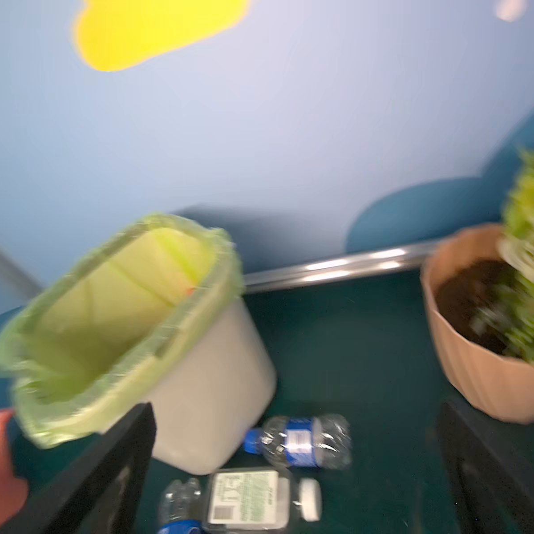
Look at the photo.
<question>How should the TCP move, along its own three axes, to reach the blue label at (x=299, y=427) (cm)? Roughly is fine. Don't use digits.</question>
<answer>Two centimetres right, thirty-two centimetres down, twenty-one centimetres forward</answer>
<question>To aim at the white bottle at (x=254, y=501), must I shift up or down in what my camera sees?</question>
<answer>Down</answer>
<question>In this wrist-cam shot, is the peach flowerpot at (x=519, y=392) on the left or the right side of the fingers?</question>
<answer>Right</answer>
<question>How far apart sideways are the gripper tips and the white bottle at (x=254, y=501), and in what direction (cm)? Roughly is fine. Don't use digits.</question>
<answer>Four centimetres left</answer>
